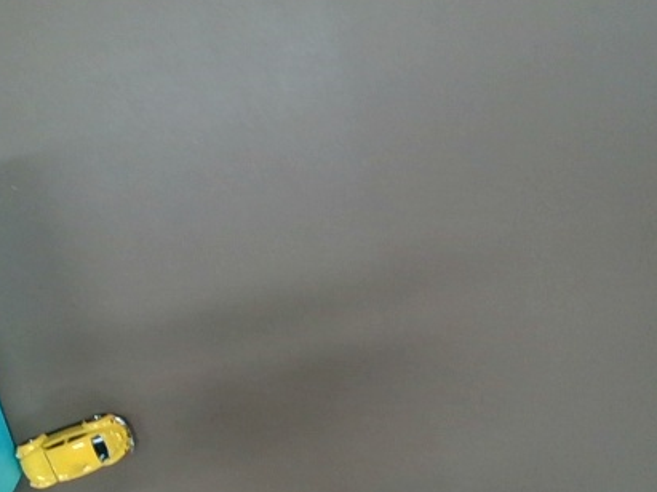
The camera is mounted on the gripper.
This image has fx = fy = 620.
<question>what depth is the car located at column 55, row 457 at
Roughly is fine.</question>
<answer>Looks like 571 millimeters.</answer>
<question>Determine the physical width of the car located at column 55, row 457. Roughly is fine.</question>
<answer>Close to 47 millimeters.</answer>
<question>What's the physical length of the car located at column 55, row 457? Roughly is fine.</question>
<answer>About 109 millimeters, I think.</answer>
